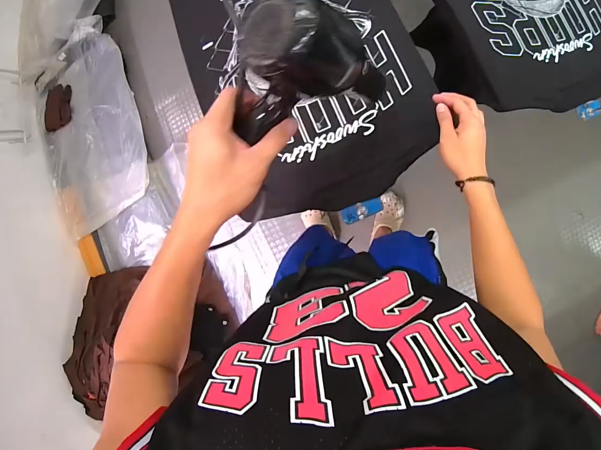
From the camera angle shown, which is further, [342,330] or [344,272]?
[344,272]

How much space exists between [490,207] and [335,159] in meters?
0.270

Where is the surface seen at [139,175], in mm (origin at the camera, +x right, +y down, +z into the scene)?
(-763, -213, 1407)

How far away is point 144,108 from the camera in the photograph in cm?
154.4

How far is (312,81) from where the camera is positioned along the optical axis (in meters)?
0.278

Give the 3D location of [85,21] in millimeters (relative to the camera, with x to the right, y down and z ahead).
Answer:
(-1263, -1062, 1280)

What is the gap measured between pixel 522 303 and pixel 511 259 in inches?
2.35

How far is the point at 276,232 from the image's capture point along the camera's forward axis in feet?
4.843

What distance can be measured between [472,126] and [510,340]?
0.947 ft

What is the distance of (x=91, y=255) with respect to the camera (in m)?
1.519

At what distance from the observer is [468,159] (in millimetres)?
392

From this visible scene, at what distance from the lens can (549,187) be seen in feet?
3.961

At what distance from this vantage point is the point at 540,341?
291 mm

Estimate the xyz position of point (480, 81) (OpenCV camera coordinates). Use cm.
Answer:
(31.4, -25.6, 48.2)

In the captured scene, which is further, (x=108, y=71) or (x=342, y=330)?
(x=108, y=71)

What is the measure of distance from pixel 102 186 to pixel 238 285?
0.852 metres

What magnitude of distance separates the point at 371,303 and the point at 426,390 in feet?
0.519

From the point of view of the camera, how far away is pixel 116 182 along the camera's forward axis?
1.430 meters

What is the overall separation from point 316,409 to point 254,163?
0.202m

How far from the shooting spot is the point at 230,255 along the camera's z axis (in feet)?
4.978

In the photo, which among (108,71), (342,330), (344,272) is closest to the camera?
(342,330)

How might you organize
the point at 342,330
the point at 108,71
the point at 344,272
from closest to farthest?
the point at 342,330 → the point at 344,272 → the point at 108,71
